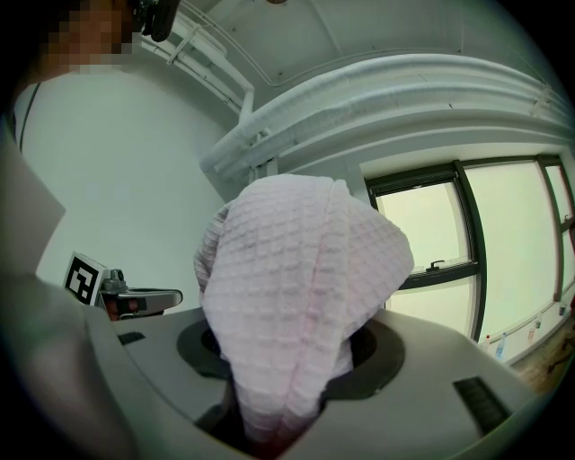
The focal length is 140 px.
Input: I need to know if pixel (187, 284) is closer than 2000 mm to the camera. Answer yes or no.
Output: Yes
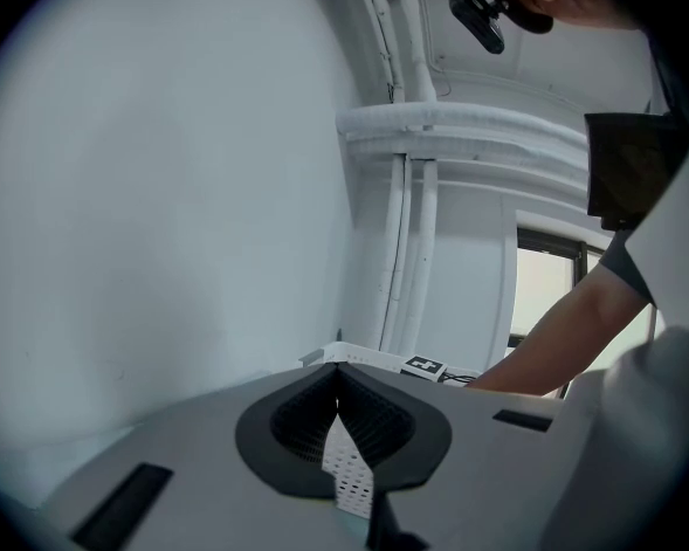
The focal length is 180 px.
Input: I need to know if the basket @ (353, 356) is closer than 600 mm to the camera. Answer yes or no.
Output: Yes
